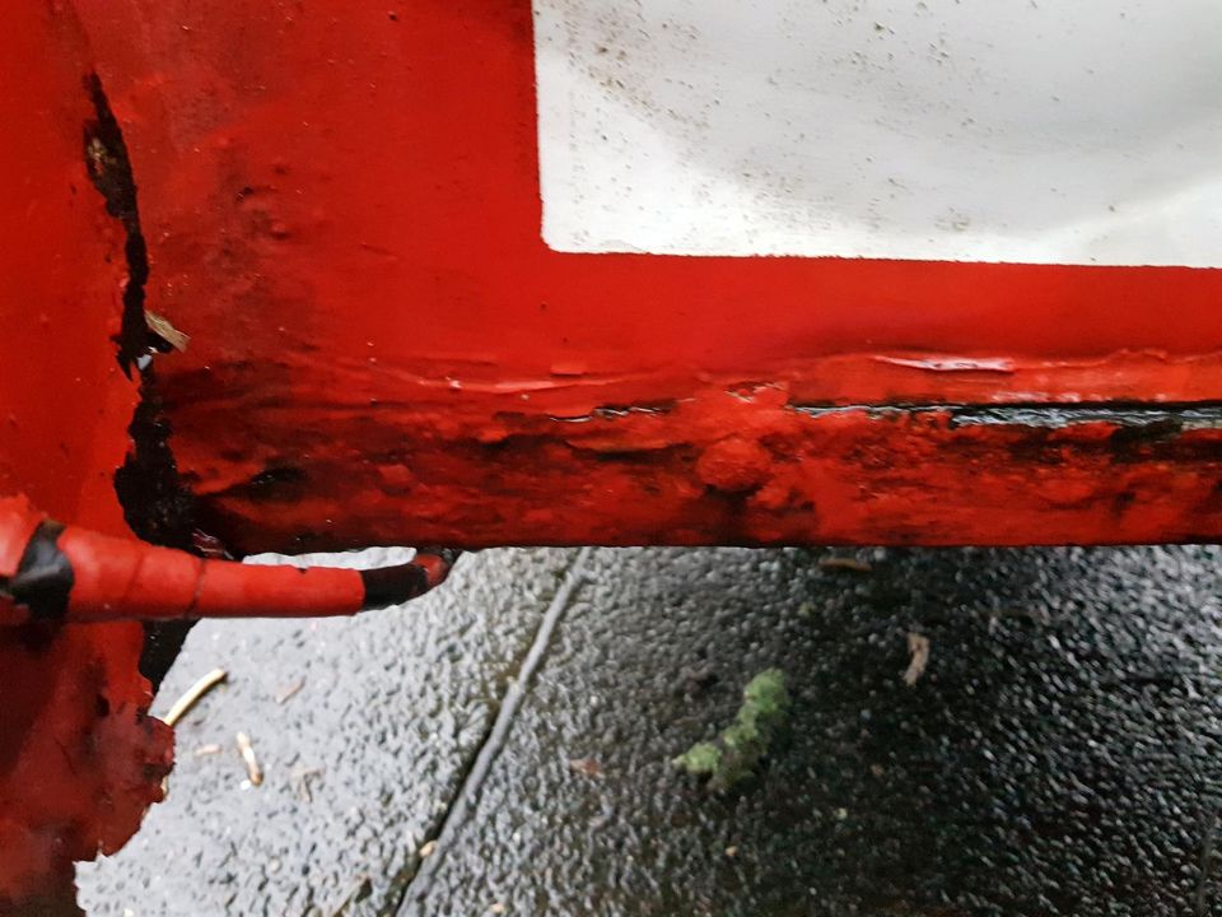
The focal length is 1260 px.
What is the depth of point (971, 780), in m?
0.513
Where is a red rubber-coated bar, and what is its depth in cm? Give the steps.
Location: (195, 585)
Edges: (73, 575), (363, 597)
Apparent size = sqrt((363 - 73)^2 + (597 - 575)^2) = 291 px
True size ≈ 6.7 cm
Distance from the camera = focal length * true size / apparent size = 1260 * 6.7 / 291 = 29.0 cm
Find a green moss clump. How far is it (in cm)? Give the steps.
Location: (742, 735)
Edges: (708, 787), (784, 674)
Apparent size = sqrt((784 - 708)^2 + (787 - 674)^2) = 136 px
True size ≈ 5.7 cm
Distance from the camera = focal length * true size / apparent size = 1260 * 5.7 / 136 = 52.8 cm
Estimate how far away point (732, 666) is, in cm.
56.9
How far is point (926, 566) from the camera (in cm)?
62.9
